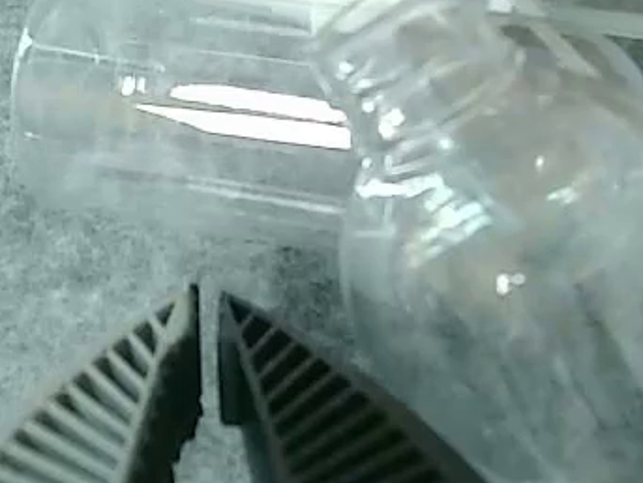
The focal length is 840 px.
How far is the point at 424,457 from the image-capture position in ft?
0.31

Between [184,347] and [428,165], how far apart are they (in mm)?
51

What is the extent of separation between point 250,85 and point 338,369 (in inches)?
2.38

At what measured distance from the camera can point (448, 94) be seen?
13.9 cm

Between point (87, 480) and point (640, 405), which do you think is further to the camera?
point (640, 405)

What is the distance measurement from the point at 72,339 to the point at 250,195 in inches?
1.77

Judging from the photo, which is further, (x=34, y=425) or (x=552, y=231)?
(x=552, y=231)

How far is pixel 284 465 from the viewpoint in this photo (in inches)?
3.69

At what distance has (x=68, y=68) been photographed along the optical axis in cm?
15.3

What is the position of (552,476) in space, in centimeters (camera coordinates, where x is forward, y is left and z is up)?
(14.4, -3.8, -3.9)

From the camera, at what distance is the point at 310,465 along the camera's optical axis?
9.4 cm

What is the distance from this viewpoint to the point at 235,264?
0.523ft

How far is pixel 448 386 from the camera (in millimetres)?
141

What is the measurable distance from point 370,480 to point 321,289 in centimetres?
7.0

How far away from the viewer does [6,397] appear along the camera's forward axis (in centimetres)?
16.1

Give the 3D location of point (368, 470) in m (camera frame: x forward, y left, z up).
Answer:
(0.093, -0.005, -0.025)

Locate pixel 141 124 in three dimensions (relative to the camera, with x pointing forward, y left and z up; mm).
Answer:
(152, 33, 21)

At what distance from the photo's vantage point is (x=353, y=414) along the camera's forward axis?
0.335 ft
